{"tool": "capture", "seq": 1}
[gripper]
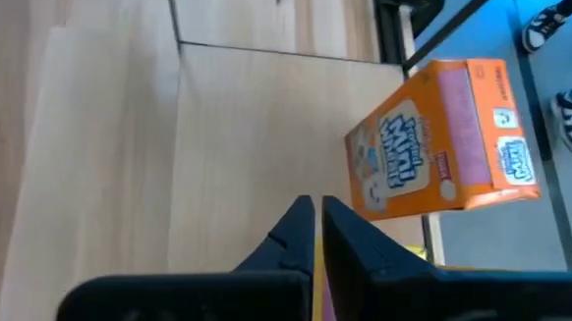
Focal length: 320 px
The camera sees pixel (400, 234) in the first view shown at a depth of 25.4 cm.
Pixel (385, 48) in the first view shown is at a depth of 33.9 cm.
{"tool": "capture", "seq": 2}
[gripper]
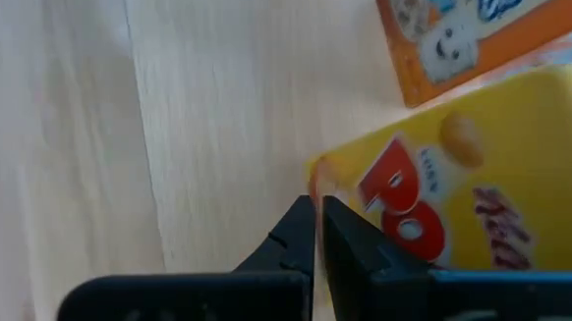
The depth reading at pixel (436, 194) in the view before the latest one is 15.2 cm.
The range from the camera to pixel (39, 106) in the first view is 26.0 cm.
